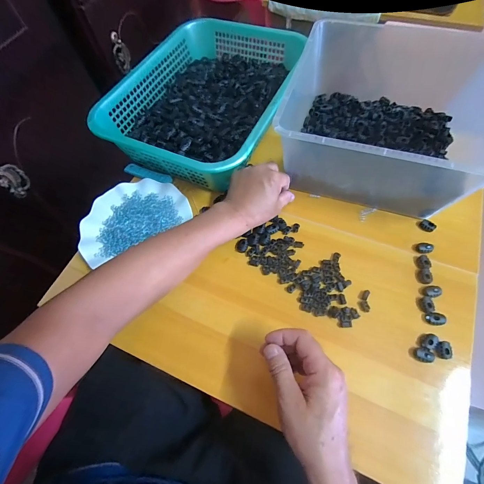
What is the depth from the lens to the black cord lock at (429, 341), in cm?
36.6
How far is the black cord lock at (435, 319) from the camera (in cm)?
37.7
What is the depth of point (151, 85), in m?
0.502
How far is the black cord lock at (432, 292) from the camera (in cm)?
39.4
